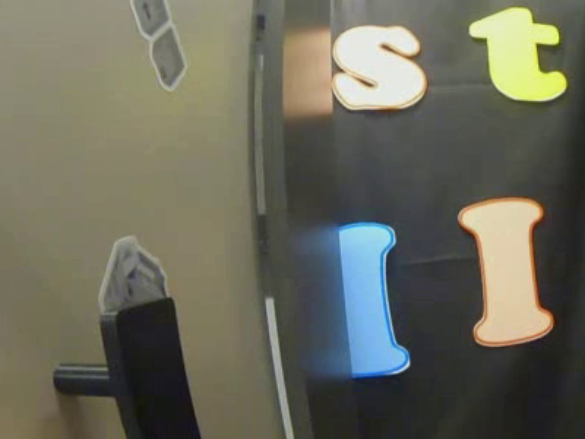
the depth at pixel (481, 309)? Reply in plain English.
Approximately 74.7 centimeters.
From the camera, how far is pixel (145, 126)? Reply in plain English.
I'd say 20.4 centimeters.
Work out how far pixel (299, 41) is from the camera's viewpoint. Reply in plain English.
Around 38.1 centimeters.
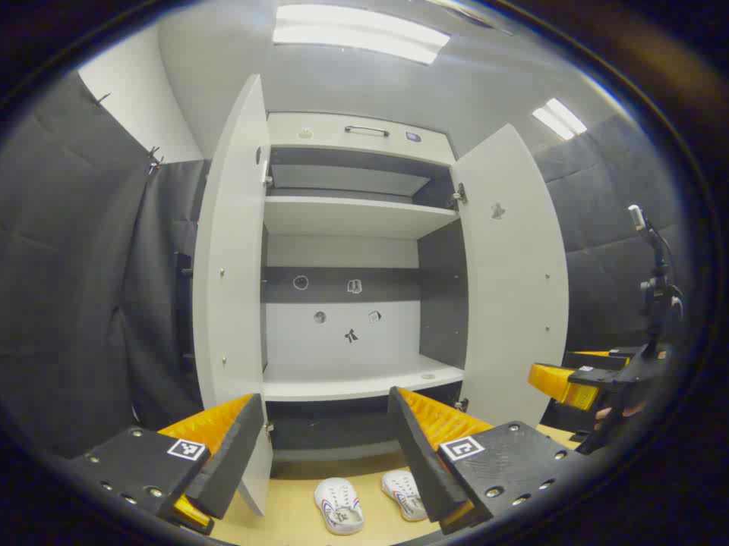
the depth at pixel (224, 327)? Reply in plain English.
Approximately 22.4 centimeters.
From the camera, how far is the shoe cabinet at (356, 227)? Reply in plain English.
I'd say 73.4 centimeters.
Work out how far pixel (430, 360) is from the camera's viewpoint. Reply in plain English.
Around 71.5 centimeters.
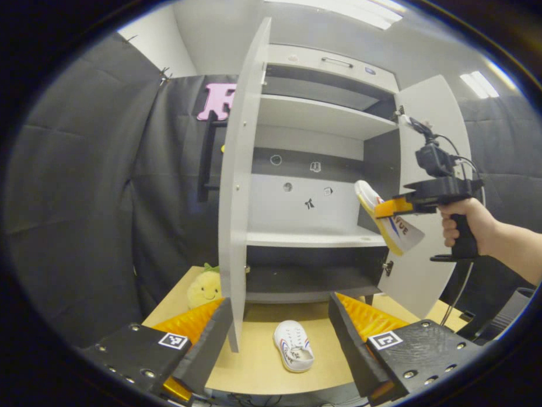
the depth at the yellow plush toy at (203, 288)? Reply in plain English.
Approximately 54.4 centimeters.
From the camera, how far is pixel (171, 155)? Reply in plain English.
I'd say 82.7 centimeters.
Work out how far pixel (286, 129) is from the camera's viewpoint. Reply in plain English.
Around 73.8 centimeters.
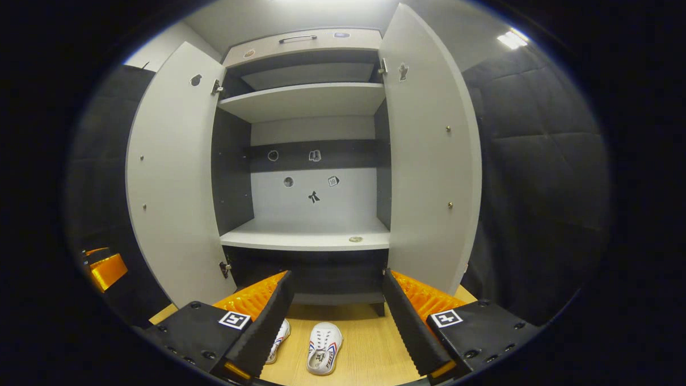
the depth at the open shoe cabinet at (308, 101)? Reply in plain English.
Approximately 49.4 centimeters.
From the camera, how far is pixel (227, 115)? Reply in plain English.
I'd say 44.6 centimeters.
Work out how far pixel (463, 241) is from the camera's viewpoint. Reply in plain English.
Around 14.8 centimeters.
